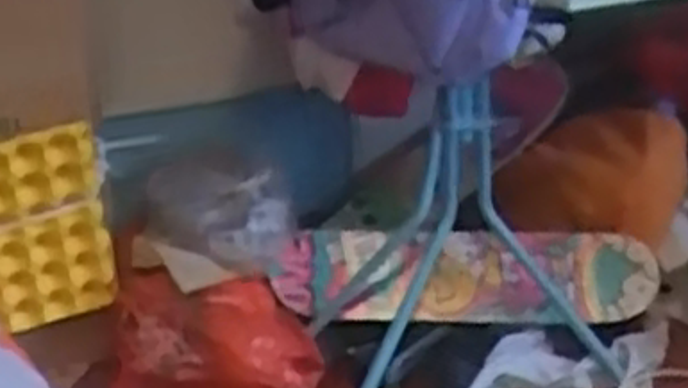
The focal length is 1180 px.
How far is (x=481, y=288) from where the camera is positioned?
1.86 m

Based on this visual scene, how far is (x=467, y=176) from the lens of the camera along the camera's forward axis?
5.836ft

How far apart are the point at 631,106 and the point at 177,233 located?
815 mm

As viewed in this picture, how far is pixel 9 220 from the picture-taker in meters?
1.66

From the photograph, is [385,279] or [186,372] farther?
[385,279]

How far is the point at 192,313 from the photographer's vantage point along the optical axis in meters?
1.76

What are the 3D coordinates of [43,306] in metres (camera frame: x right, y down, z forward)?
(-0.444, 0.168, 1.728)

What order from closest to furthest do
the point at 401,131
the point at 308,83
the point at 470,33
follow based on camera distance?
the point at 470,33, the point at 308,83, the point at 401,131

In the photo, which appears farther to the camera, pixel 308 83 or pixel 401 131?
pixel 401 131

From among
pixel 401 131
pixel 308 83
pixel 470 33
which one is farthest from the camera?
pixel 401 131

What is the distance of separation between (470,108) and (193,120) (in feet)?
1.33

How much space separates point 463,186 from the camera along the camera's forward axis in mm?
1790

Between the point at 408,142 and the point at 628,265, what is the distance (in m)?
0.41

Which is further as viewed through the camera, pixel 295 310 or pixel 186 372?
pixel 295 310

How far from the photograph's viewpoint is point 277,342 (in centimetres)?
177.6

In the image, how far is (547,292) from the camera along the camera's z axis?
185.7 cm

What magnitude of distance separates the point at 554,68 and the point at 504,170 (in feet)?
0.70

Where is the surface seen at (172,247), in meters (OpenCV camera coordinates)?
(-0.261, 0.082, 1.791)

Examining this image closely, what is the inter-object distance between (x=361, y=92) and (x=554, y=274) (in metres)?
0.42

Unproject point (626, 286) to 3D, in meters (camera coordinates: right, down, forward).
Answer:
(0.421, 0.138, 1.841)

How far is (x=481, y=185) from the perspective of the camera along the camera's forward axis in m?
1.83

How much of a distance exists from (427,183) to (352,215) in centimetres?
42.5

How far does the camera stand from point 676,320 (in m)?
1.90
